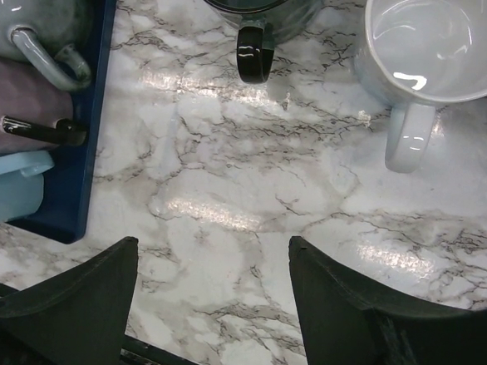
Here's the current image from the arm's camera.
Moving sideways at a steady speed, the lilac mug at [12, 111] would exit the picture quickest by heading which way, left or right?
Left
In standard image coordinates, is the x value of the white ceramic mug at [421, 60] less than half the image width?
No
Turning the photo 90 degrees so its right edge becomes the bottom, would the grey-blue mug at [39, 32] be above or below the gripper?
Above
From the camera's spot, on which side of the white ceramic mug at [421, 60] should I tell someone to look for the grey-blue mug at [39, 32], left or right?
Left
With x increasing rightward in the image, would sorting the list [the dark mug at [265, 22], the lilac mug at [12, 111]] by descending x leave it unchanged?
Yes
